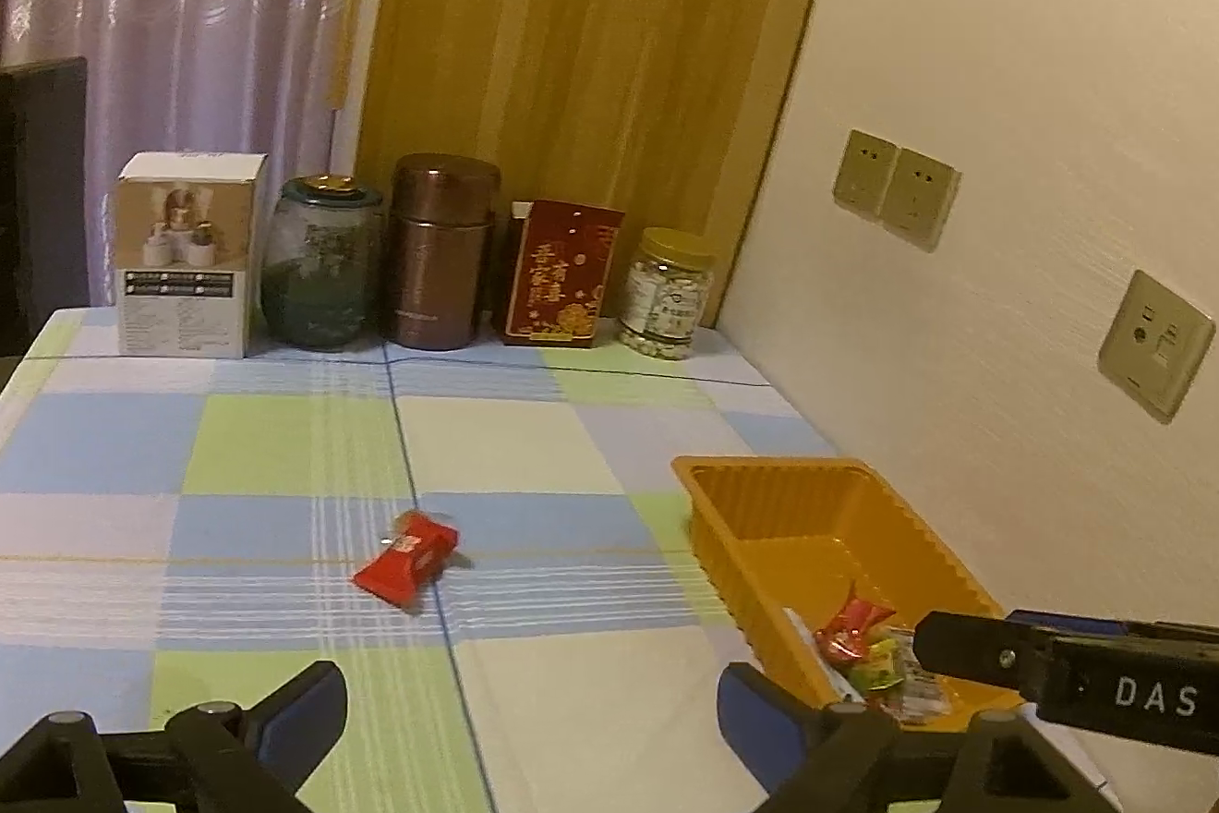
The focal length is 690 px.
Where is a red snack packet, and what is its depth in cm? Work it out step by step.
Position in the image: (406, 560)
Edges: (379, 599), (437, 520)
Apparent span = √((437 − 379)² + (599 − 520)²) = 98 px
True span ≈ 6.5 cm
Distance from the camera = focal length × true span ÷ apparent span = 690 × 6.5 ÷ 98 = 45.8 cm
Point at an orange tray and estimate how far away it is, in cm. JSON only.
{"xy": [765, 493], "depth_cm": 53.3}
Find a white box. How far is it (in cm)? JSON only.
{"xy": [187, 253], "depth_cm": 54.7}
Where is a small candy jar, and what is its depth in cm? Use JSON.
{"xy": [668, 295], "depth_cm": 76.1}
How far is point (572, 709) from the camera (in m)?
0.388
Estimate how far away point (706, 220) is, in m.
0.819
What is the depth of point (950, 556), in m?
0.473
